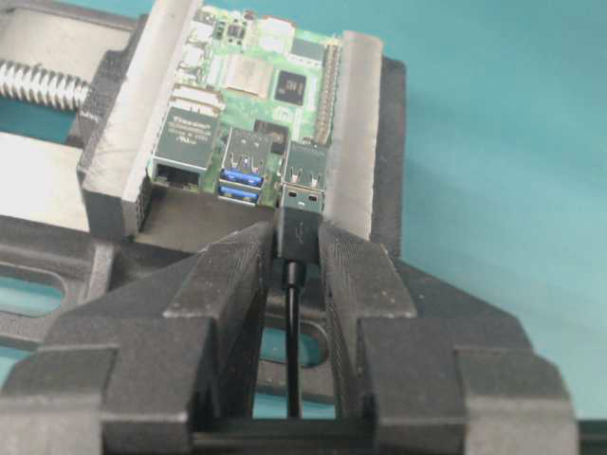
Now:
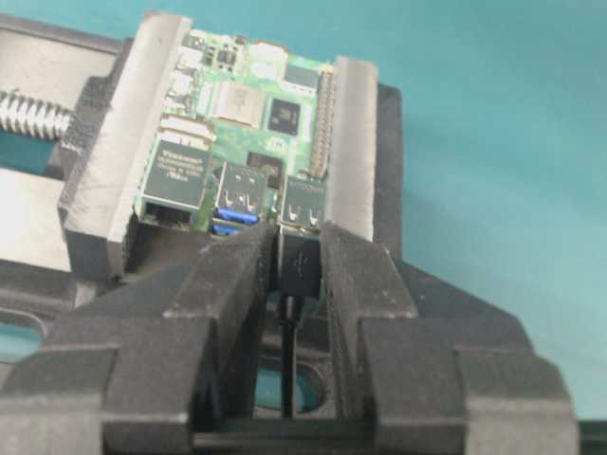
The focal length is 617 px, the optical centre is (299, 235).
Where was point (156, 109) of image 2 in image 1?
[169, 80]
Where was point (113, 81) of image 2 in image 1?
[128, 54]
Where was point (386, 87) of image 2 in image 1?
[391, 60]
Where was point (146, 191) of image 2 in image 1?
[157, 153]
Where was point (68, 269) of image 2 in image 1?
[87, 229]
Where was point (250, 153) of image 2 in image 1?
[257, 121]
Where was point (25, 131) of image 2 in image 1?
[47, 102]
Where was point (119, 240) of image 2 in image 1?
[133, 200]
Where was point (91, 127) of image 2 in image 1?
[107, 97]
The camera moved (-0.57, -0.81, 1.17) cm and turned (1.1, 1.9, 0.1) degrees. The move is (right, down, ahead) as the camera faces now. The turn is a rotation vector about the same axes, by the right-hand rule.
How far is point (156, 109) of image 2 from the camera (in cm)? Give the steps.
In image 1: (169, 80)
Lens distortion: small
Without the rotation = (169, 80) rotated by (-1.1, -1.9, -0.1) degrees = (148, 92)
Shift in y = 92 − 109 = -17 px
Pixels from centre = 92 − 235 = -143 px
Depth = (focal length × move down − pixels from centre × move ahead) / shift = (617 × (-0.81) − (-143) × 1.17) / (-17) = (-499.77 − (-167.31)) / (-17) = -332.46 / (-17) = 19.6 cm
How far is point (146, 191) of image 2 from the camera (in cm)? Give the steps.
In image 1: (157, 153)
Lens distortion: small
Without the rotation = (157, 153) rotated by (-1.1, -1.9, -0.1) degrees = (136, 165)
Shift in y = 165 − 191 = -26 px
Pixels from centre = 165 − 235 = -70 px
Depth = (focal length × move down − pixels from centre × move ahead) / shift = (617 × (-0.81) − (-70) × 1.17) / (-26) = (-499.77 − (-81.9)) / (-26) = -417.87 / (-26) = 16.1 cm
